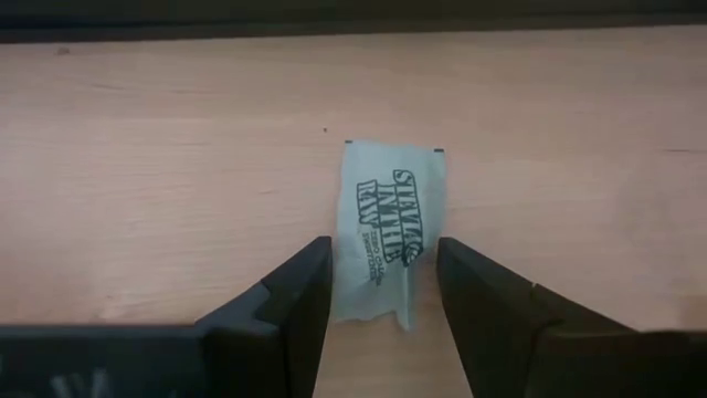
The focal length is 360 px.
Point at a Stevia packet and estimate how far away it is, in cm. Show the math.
Position in the image: (389, 226)
Edges: (379, 316), (398, 145)
Size in the image = sqrt((398 - 379)**2 + (316 - 145)**2) = 172 px
Actual size ~ 5.5 cm
Depth = focal length * actual size / size in the image = 360 * 5.5 / 172 = 11.5 cm
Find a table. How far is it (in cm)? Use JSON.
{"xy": [166, 166], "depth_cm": 11.9}
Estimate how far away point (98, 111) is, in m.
0.124
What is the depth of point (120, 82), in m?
0.127
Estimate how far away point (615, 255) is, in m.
0.113
